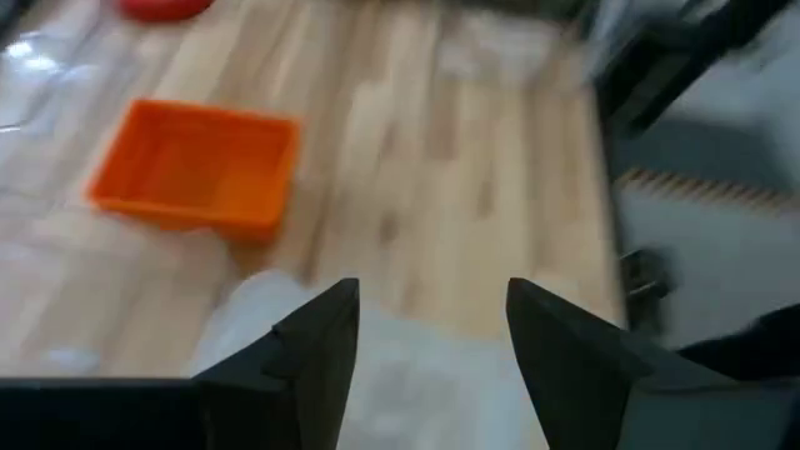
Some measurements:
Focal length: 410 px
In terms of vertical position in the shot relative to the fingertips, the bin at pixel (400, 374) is further down.
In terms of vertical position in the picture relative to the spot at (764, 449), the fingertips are further up.
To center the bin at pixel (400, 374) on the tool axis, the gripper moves 1.3cm to the left and 20.0cm down.
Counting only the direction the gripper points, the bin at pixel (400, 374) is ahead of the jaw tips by 21.0cm.
